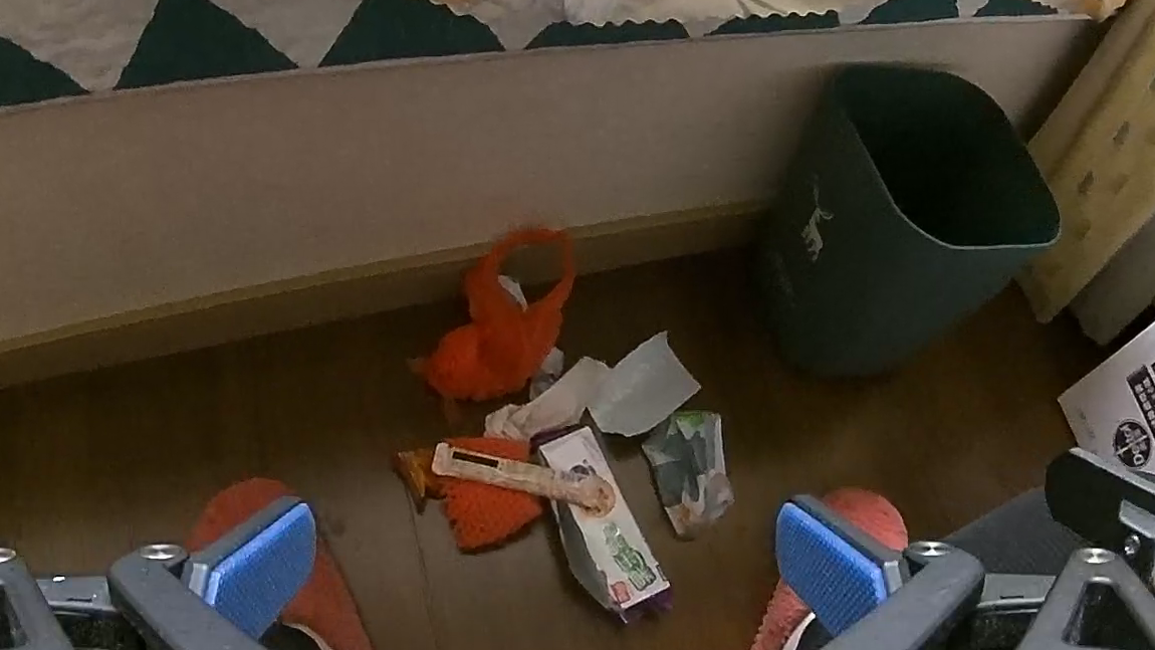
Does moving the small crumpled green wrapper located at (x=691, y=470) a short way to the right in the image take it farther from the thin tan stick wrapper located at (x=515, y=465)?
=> Yes
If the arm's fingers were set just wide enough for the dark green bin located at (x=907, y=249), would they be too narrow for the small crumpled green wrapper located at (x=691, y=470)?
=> No
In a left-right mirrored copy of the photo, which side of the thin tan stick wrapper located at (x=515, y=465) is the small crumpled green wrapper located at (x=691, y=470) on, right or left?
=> Left
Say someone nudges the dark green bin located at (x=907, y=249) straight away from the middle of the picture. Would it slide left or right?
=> Right
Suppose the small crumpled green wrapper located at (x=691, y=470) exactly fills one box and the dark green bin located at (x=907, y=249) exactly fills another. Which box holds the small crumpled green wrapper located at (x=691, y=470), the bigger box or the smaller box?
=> The smaller box
